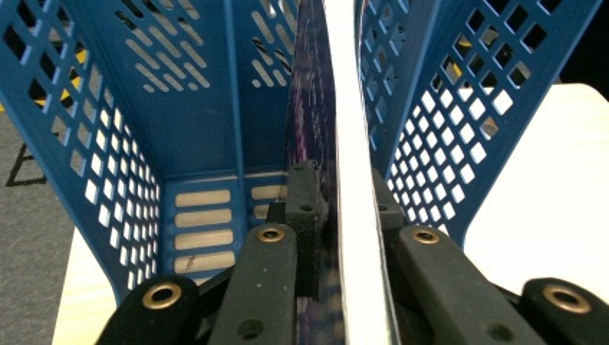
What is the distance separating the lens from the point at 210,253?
31.3 cm

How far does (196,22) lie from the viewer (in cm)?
20.3

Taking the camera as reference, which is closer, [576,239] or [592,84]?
[576,239]

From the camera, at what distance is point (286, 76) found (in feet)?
0.838

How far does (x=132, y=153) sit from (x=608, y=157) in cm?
62.8

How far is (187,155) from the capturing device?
1.028 feet

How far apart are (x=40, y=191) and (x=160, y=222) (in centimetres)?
95.5

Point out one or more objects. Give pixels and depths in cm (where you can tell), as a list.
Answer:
- rack [194,108]: 26.3 cm
- magazine [338,144]

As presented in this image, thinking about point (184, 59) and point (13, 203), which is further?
point (13, 203)

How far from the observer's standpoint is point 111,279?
18.7cm

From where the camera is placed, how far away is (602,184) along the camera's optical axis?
1.416 ft

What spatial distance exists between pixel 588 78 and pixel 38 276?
2.081 meters

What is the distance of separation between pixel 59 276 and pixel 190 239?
800 millimetres

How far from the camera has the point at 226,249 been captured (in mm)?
317

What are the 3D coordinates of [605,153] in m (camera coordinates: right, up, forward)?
(0.453, 0.029, 0.466)

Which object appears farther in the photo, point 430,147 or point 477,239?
point 477,239

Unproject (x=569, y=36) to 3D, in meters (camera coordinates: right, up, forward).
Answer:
(0.132, 0.068, 0.154)

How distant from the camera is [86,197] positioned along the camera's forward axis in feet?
0.542
